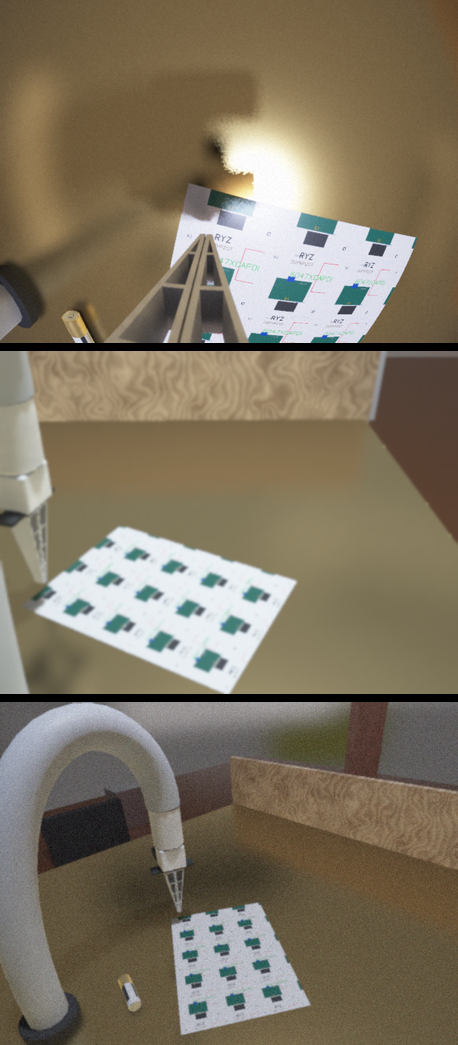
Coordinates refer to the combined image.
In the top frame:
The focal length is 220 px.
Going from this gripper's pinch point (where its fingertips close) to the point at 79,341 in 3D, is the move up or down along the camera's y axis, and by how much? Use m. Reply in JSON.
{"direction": "down", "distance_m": 0.136}

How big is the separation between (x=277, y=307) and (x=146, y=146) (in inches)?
6.30

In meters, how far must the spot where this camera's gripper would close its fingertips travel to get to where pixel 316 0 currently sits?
0.191

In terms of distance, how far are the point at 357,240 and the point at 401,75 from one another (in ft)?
0.465

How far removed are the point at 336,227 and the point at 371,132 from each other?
7.5cm

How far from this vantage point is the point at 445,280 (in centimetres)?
15.5

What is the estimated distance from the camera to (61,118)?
0.461 ft

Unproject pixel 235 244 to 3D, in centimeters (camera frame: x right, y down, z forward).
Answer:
(0.5, 5.1, 14.9)

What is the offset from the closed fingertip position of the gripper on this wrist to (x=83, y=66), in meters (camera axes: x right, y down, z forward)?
(-0.103, -0.121, 0.023)

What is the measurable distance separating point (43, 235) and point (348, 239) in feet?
0.874

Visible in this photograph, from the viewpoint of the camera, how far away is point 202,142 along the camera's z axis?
142 millimetres

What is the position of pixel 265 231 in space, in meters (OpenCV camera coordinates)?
(0.025, 0.042, 0.148)

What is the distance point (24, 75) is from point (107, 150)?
5.34 inches

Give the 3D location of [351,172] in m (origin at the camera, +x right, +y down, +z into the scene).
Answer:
(0.088, 0.001, 0.143)

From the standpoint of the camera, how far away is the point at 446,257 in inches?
5.97

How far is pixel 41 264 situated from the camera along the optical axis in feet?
0.510

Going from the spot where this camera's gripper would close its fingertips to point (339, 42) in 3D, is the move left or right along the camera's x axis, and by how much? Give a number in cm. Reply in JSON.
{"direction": "right", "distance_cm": 9.5}

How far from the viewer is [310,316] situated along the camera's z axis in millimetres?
156

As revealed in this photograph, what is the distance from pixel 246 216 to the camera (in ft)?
0.481

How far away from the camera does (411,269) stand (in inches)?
5.99

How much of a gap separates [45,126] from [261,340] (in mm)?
267

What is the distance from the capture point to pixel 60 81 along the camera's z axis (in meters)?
0.137
